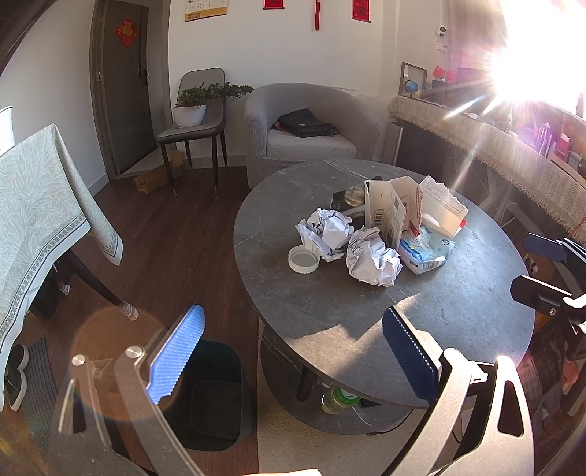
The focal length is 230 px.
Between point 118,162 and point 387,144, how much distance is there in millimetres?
2520

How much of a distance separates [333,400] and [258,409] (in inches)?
11.67

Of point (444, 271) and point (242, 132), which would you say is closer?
point (444, 271)

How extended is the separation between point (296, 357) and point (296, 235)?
0.456 feet

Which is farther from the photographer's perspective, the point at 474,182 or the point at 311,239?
the point at 474,182

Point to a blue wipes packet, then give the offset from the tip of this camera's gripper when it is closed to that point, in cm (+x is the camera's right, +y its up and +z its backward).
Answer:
(427,249), offset (15.7, 2.7, -9.6)

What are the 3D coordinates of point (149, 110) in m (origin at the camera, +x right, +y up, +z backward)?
(-1.716, 1.602, -1.968)

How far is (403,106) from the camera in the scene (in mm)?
1278

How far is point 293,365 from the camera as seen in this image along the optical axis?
494mm

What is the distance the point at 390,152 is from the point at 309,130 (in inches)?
28.94

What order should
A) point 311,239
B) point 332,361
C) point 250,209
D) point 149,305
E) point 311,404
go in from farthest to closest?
point 149,305
point 311,404
point 250,209
point 311,239
point 332,361

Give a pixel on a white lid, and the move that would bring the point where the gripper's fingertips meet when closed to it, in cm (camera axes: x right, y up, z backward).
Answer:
[303,259], offset (1.3, 1.8, -9.6)

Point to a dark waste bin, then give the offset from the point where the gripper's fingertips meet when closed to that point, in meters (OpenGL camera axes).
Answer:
(216, 395), offset (-0.214, -0.407, -0.382)

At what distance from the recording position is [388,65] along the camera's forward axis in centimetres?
118.4

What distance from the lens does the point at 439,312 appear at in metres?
0.178

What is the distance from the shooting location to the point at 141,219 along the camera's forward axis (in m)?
1.160

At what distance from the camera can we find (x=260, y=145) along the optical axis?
102.4 centimetres

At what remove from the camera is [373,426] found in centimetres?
36.1

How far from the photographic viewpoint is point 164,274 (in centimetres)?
85.6

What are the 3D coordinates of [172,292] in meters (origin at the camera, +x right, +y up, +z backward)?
(-0.470, -0.197, -0.791)

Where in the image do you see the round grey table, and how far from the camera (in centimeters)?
(458, 311), 17.7 centimeters
